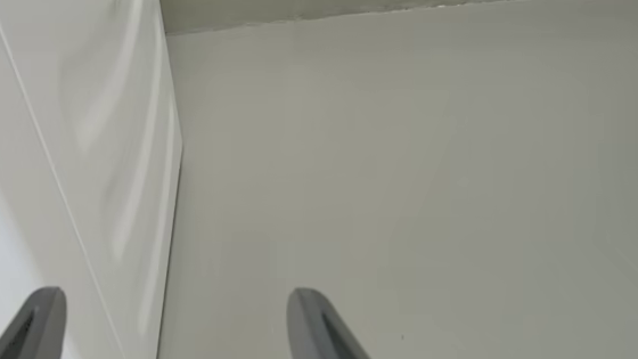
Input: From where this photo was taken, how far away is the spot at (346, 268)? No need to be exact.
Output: 55 centimeters
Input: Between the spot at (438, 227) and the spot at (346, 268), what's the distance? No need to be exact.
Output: 10 centimeters
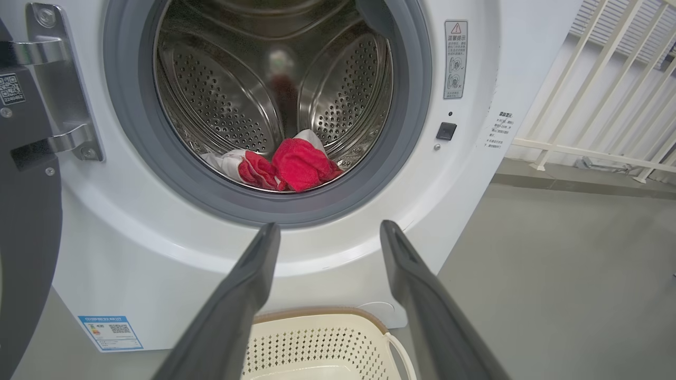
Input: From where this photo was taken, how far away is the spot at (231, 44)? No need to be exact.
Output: 47 centimeters
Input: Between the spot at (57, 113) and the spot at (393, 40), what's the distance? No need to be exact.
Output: 32 centimeters
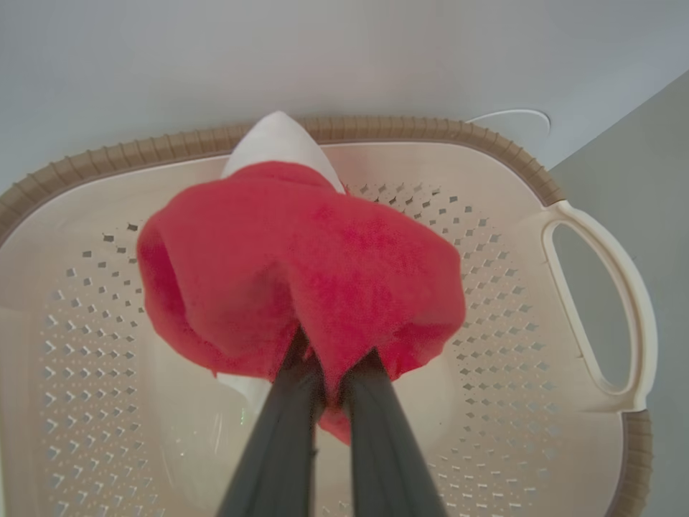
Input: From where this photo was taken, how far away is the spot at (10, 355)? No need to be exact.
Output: 17 centimeters
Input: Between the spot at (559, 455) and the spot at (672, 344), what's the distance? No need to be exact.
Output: 30 centimeters
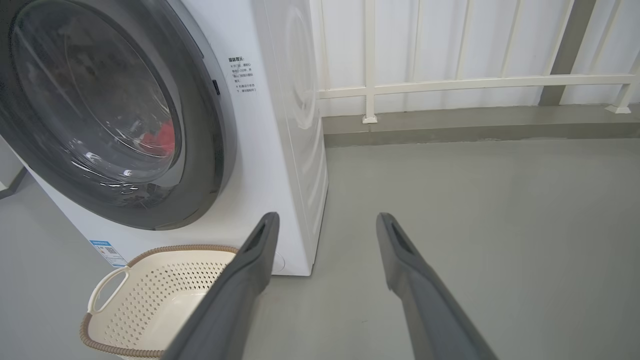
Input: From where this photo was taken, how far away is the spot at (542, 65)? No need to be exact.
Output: 102 centimeters
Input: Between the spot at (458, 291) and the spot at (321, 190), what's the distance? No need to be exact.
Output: 42 centimeters
